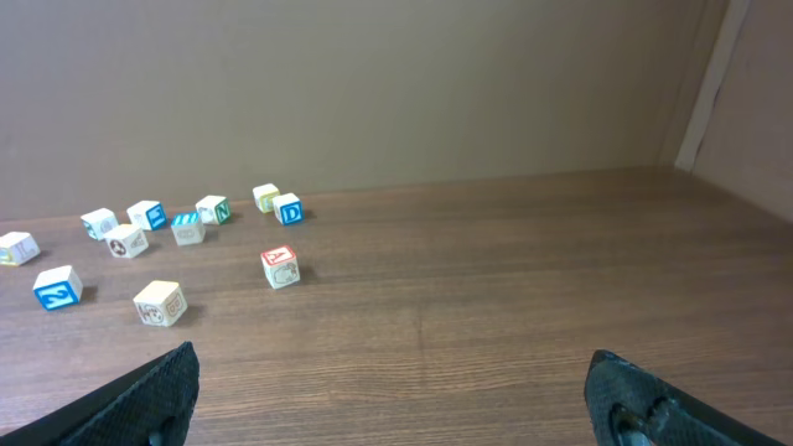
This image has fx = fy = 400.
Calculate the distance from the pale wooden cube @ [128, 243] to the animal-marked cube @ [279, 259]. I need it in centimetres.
21.4 centimeters

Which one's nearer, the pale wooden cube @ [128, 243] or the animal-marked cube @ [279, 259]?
the animal-marked cube

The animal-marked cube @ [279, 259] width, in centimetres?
3.2 centimeters

